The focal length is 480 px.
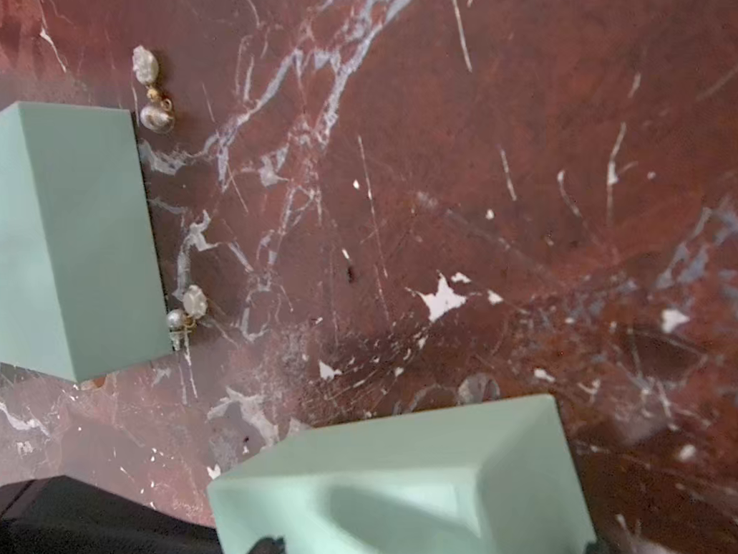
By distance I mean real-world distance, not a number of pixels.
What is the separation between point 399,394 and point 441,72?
0.08 m

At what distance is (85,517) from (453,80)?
0.15m

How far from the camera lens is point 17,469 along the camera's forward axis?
0.41 m

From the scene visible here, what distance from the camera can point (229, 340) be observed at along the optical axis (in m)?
0.18

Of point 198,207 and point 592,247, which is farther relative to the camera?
point 198,207

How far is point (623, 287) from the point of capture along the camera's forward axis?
0.09 m

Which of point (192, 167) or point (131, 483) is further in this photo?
point (131, 483)

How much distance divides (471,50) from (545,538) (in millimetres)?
95

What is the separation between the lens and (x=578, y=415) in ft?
0.33

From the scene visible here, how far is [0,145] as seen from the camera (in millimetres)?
192

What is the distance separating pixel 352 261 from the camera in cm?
13.8

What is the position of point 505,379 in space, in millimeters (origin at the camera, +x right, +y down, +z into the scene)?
(33, 23, 112)

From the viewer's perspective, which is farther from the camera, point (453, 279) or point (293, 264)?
point (293, 264)

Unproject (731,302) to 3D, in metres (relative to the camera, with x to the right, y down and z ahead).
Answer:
(0.065, 0.004, 0.079)

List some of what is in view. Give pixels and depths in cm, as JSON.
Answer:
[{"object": "box", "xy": [409, 522], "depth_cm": 8.9}]

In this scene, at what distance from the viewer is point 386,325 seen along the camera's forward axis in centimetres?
13.4

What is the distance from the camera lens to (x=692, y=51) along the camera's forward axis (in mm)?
77

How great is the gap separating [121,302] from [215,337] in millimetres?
38
